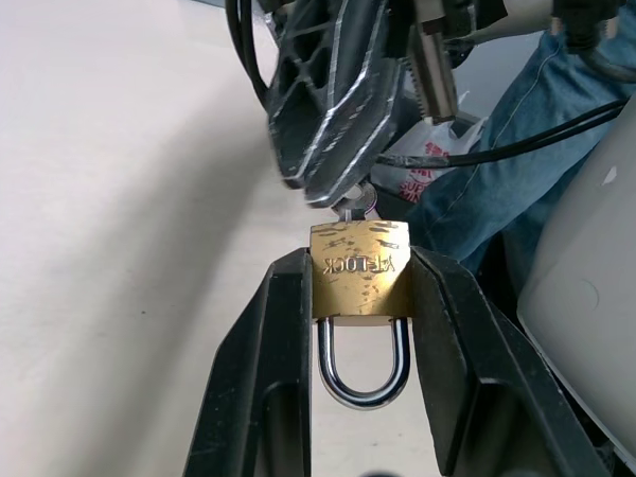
Q: what depth is pixel (182, 115) at
A: 34.9cm
Q: what depth is pixel (174, 196) at
A: 28.3cm
Q: what depth is the brass padlock at (358, 275) at
A: 9.0cm
Q: what depth is pixel (550, 384) at
A: 6.1cm
Q: what depth is pixel (164, 130) at
A: 32.6cm
